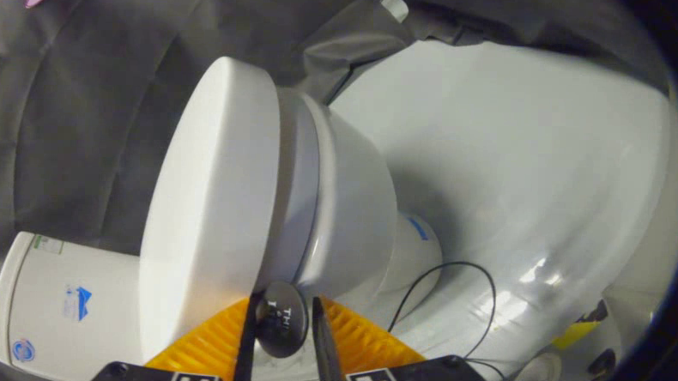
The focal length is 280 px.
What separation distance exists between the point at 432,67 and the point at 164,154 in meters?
0.962

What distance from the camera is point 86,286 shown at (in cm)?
31.7

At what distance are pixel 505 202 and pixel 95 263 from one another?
2.553 ft

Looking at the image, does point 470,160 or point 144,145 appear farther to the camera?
point 144,145

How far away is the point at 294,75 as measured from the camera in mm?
959

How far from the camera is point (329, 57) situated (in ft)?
2.942

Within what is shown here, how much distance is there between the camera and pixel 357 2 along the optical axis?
723 millimetres

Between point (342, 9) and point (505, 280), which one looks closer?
point (505, 280)

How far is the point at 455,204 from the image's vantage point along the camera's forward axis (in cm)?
47.3

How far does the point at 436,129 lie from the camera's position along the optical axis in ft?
1.873

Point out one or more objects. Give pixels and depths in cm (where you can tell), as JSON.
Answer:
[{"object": "small dark knob", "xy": [281, 318]}, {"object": "glossy white floor", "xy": [517, 162], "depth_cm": 40.3}, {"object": "thin dark cable", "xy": [493, 305]}]

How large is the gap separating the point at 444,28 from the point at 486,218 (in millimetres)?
581

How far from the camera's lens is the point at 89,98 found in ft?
1.900

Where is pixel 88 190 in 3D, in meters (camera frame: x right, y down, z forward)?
(-0.912, -0.004, 0.711)

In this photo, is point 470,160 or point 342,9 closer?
point 470,160

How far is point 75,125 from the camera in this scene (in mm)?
583

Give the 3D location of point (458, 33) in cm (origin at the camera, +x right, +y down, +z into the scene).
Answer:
(34.6, -46.7, 56.3)

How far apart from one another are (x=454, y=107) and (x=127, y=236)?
50.19 inches
